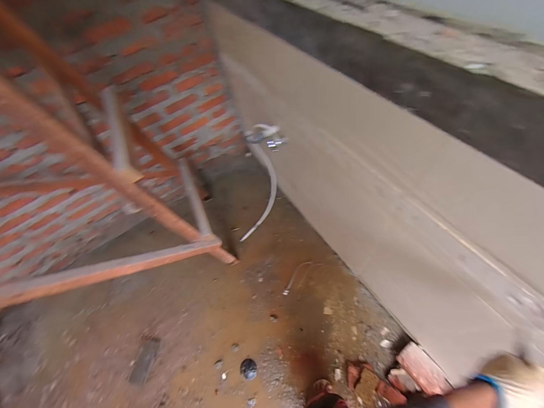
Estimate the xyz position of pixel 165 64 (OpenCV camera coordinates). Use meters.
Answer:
(-0.520, -0.683, 1.137)

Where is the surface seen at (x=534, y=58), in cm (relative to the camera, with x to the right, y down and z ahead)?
(33.3, -18.5, 29.5)

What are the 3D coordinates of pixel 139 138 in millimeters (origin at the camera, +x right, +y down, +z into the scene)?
(-608, -303, 1066)

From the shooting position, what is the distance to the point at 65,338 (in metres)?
1.25

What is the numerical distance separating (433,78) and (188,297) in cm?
139.0

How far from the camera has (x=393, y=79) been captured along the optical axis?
42.5 centimetres

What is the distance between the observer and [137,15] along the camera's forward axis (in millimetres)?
985

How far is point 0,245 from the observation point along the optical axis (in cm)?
114.7

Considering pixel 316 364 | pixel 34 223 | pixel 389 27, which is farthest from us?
pixel 34 223

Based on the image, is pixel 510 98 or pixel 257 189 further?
pixel 257 189

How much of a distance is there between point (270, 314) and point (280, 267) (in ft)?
0.84

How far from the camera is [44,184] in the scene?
113.4 centimetres

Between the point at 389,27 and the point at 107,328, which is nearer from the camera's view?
the point at 389,27

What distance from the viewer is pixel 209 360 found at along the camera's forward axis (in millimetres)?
1142

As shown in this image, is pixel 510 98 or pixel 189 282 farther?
pixel 189 282

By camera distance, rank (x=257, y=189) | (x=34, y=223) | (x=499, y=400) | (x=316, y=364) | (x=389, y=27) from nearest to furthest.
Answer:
(x=499, y=400) → (x=389, y=27) → (x=316, y=364) → (x=34, y=223) → (x=257, y=189)

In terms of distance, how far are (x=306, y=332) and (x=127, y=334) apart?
94.9 centimetres

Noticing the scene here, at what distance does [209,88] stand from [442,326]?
151.7 cm

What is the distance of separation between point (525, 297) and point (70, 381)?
5.785 feet

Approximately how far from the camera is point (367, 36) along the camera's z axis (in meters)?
0.42

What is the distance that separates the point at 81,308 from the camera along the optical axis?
132.5 centimetres

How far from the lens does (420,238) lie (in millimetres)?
625

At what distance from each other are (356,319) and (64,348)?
5.030 feet
